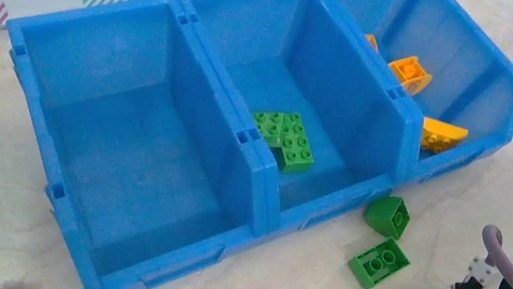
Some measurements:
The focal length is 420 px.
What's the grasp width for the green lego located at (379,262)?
1.2 inches
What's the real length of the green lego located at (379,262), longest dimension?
2.1 inches
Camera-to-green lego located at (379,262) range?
15.9 inches
